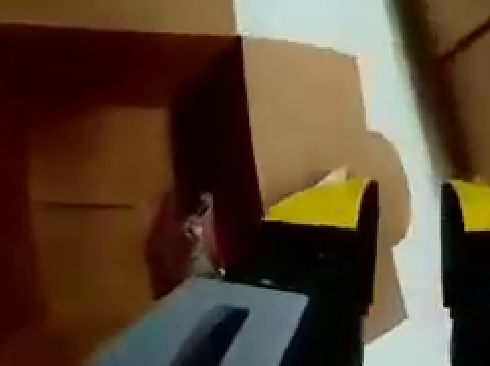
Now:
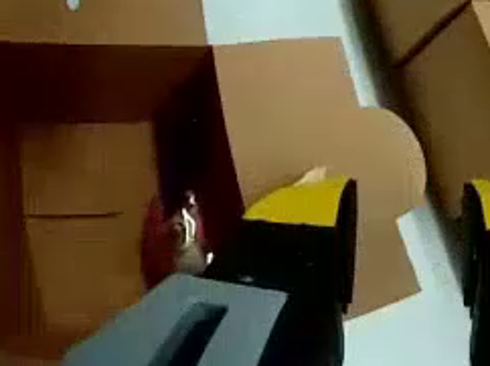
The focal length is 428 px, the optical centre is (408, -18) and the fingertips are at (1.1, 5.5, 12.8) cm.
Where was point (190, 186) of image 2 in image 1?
[207, 187]
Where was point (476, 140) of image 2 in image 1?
out of view
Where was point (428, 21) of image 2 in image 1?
[478, 15]
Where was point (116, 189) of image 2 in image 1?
[127, 185]
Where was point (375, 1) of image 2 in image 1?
out of view
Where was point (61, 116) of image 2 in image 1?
[71, 105]
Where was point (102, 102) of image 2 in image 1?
[116, 91]
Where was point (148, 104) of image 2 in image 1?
[167, 95]
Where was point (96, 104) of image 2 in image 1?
[109, 93]
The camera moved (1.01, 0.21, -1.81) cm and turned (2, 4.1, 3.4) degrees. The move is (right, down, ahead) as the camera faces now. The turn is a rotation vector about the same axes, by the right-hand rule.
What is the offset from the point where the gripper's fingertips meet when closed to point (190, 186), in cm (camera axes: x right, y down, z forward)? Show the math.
Match in image 1: (207, 187)
Lens distortion: significant, but it mostly cancels in the depth
With the camera's turn undone = (207, 187) rotated by (-2, -4.1, -3.4) degrees = (178, 227)
Disparity in y = 227 − 186 = 41 px
Pixels from centre = 227 − (-18) = 245 px
Depth = (focal length × move down − pixels from centre × move ahead) / disparity = (428 × 0.21 − 245 × (-1.81)) / 41 = (89.88 − (-443.45)) / 41 = 533.33 / 41 = 13.0 cm
Right of the camera ≈ -8.0 cm
Down from the camera ≈ 7.5 cm
From the fingertips = (right, down, depth) − fingertips = (-8.0, 7.5, 13.0) − (1.1, 5.5, 12.8) = (-9.1, 2.0, 0.2) cm
Between the fingers? no
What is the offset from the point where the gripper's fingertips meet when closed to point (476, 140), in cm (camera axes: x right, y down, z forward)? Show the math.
Match in image 1: out of view, so can't triangulate
Depth ≈ 19.7 cm
Right of the camera ≈ 3.3 cm
Down from the camera ≈ 7.7 cm
From the fingertips = (right, down, depth) − fingertips = (3.3, 7.7, 19.7) − (1.1, 5.5, 12.8) = (2.2, 2.2, 6.9) cm
Between the fingers? no
